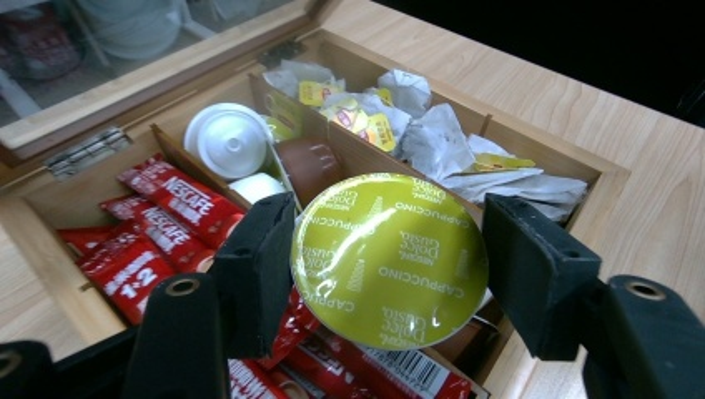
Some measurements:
Does the camera see pixel 561,381 at a greater distance than the green Cappuccino capsule @ 388,258?
A: Yes
B: No
=> A
Does the camera see pixel 187,328 at a greater distance than pixel 479,112?
A: No
B: Yes
=> A
Does the camera see pixel 195,80 at a greater distance than pixel 403,42?
A: Yes
B: No
=> B
Say the depth of pixel 562,168.
A: 8.0 inches
B: 2.4 inches
C: 4.4 inches
D: 1.3 inches
=> A
the depth at pixel 270,142?
A: 8.3 inches
B: 15.1 inches
=> A
Please determine how far apart pixel 479,112 and the green Cappuccino capsule @ 388,258 are.
A: 0.8 inches
B: 3.2 inches
C: 6.6 inches
D: 1.6 inches
=> C
distance pixel 270,142 and pixel 195,80
A: 2.3 inches
B: 1.3 inches
=> A
